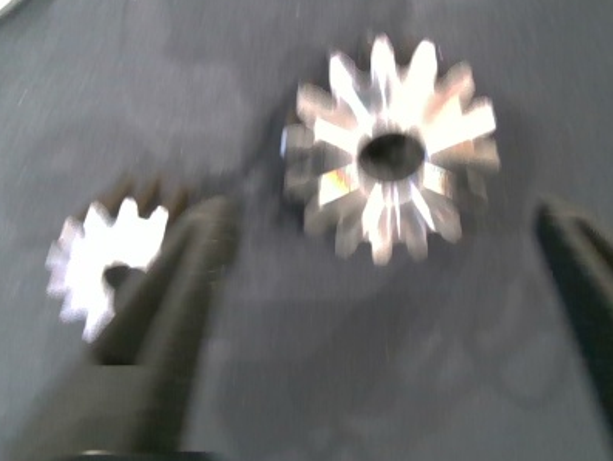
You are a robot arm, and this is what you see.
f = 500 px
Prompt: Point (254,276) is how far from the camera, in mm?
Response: Around 160 millimeters.

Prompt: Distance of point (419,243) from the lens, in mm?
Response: It's roughly 123 millimeters from the lens.

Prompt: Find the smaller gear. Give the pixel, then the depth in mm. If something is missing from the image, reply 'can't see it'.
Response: (107,265), 130 millimeters

